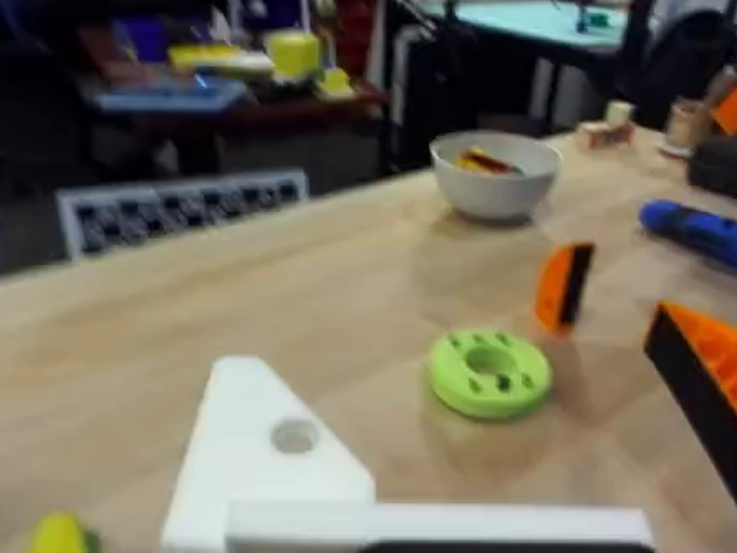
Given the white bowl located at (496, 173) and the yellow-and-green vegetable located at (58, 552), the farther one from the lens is the white bowl.
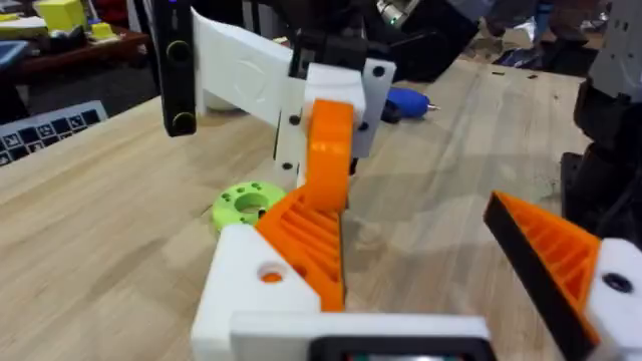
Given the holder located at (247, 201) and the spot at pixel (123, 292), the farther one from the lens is the holder located at (247, 201).
